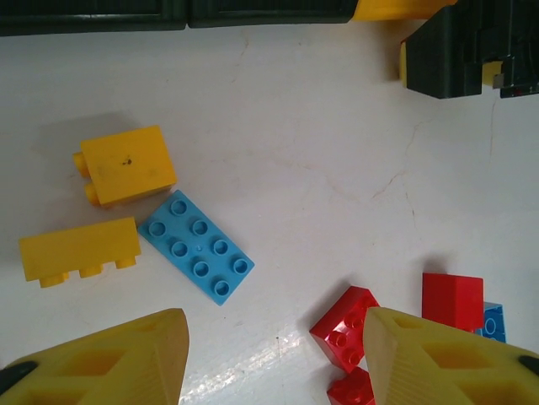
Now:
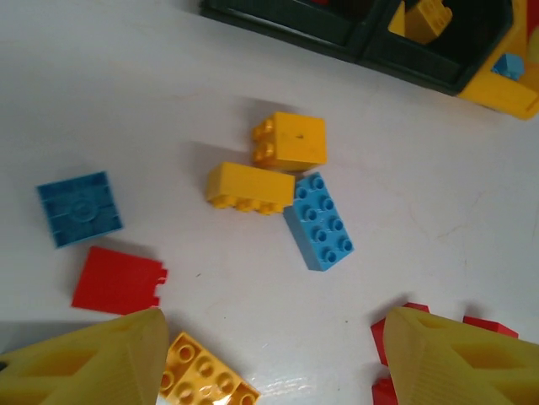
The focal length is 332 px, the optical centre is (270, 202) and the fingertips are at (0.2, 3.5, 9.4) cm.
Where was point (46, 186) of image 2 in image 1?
out of view
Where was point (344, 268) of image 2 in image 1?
[257, 281]
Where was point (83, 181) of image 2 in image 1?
out of view
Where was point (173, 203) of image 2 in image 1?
out of view
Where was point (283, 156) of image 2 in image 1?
[109, 197]
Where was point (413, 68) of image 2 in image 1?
[281, 8]
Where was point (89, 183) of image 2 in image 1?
out of view
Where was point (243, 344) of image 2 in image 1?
out of view
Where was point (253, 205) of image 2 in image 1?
[92, 270]
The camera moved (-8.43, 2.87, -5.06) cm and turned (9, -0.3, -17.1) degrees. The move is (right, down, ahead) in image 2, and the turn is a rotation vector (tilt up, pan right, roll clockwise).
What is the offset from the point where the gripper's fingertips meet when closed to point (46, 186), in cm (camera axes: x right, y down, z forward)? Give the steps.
Match in image 1: out of view, so can't triangulate
Depth by eye ≈ 16.0 cm
Right of the camera = (x − centre x) × depth ÷ focal length = (46 − 270) × 16.0 ÷ 332 = -10.8 cm
Down from the camera = (y − centre y) × depth ÷ focal length = (186 − 202) × 16.0 ÷ 332 = -0.8 cm
From the fingertips = (right, down, depth) − fingertips = (-10.8, -0.8, 16.0) − (0.2, 3.5, 9.4) = (-11.0, -4.3, 6.6) cm
Is that point where the fingertips would close? no
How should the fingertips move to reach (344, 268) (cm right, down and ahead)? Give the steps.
Match in image 1: (257, 281)
Lens distortion: small
Without the rotation = (257, 281) rotated by (-9, 0.3, 17.1) degrees = (226, 330)
Parallax in x = 226 − 344 = -118 px
Pixels from centre = 226 − 270 = -44 px
Depth = (focal length × move right − pixels from centre × move ahead) ÷ parallax = (332 × (-8.43) − (-44) × (-5.06)) ÷ (-118) = (-2798.76 − 222.64) ÷ (-118) = -3021.4 ÷ (-118) = 25.6 cm
Right of the camera = (x − centre x) × depth ÷ focal length = (344 − 270) × 25.6 ÷ 332 = 5.7 cm
Down from the camera = (y − centre y) × depth ÷ focal length = (268 − 202) × 25.6 ÷ 332 = 5.1 cm
From the fingertips = (right, down, depth) − fingertips = (5.7, 5.1, 25.6) − (0.2, 3.5, 9.4) = (5.5, 1.6, 16.2) cm
Is that point where the fingertips would close? no
